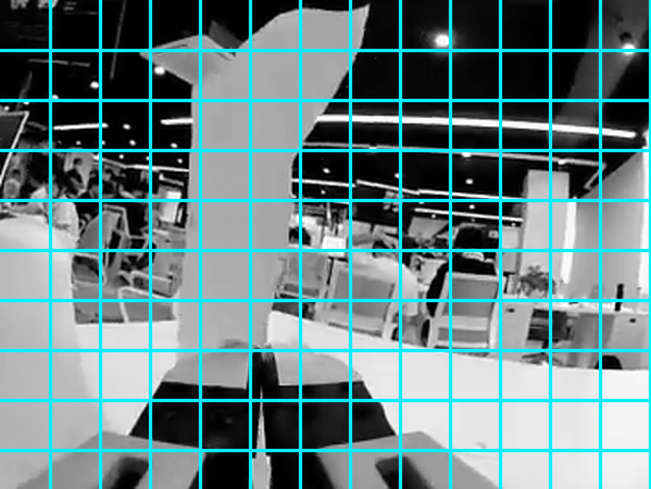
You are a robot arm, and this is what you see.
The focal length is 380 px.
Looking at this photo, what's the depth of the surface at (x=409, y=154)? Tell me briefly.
Estimated at 5.1 metres.

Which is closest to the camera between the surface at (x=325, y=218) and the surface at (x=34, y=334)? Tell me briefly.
Closer: the surface at (x=34, y=334)

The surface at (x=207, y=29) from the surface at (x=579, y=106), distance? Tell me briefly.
Roughly 3.9 metres.

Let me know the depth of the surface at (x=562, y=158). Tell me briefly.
Somewhere near 4.6 metres.

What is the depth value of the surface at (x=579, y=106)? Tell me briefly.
Close to 3.2 metres.

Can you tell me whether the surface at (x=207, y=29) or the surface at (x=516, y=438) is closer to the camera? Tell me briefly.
Going with the surface at (x=516, y=438).

